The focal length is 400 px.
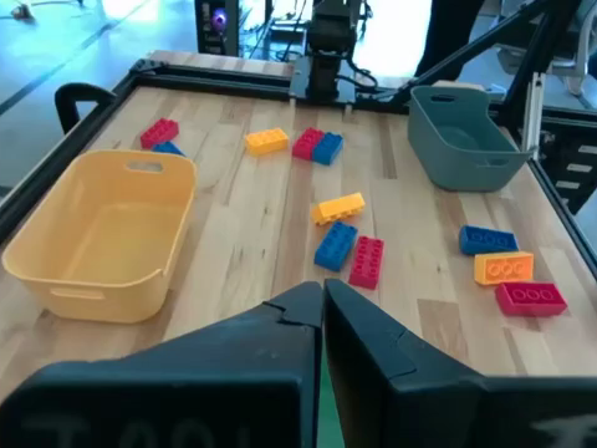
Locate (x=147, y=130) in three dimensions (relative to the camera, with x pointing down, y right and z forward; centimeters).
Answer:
(-14.9, -24.0, 62.8)

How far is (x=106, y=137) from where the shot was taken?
0.63 m

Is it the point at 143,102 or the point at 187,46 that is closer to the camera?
the point at 143,102

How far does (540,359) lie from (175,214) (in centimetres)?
44.0

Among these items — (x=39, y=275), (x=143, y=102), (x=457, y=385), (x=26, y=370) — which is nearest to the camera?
(x=457, y=385)

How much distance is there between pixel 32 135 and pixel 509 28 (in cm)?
217.1

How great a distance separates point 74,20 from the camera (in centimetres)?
314.6

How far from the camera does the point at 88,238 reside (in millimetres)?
465

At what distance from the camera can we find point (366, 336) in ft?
0.23

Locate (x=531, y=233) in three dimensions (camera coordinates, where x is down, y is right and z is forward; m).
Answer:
(0.013, 0.317, 0.557)

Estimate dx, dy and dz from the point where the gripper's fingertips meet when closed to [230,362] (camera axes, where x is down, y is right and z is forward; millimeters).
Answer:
(-2, -15, -57)

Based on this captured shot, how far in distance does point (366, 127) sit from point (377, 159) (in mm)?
103

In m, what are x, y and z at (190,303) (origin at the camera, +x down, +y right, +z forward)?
(0.083, -0.113, 0.418)

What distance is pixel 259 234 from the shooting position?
50.6 centimetres

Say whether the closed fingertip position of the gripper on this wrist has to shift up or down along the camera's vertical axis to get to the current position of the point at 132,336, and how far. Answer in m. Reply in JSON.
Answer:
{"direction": "down", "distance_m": 0.090}

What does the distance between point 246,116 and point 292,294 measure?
66.4cm

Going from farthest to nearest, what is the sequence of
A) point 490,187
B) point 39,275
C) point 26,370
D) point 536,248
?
point 490,187
point 536,248
point 39,275
point 26,370

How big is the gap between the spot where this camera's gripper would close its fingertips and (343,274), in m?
0.36

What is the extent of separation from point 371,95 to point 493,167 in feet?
0.96

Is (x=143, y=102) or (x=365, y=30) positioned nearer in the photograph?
(x=143, y=102)

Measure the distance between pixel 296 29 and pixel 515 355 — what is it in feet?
9.12

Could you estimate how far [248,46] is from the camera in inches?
100.23

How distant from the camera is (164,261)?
1.487ft

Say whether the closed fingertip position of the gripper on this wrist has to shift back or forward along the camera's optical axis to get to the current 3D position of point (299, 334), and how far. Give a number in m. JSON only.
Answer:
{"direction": "back", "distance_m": 0.041}

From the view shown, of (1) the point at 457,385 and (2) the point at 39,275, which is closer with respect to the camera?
(1) the point at 457,385

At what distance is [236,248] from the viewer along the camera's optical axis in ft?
1.59

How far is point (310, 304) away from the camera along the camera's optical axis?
87 millimetres
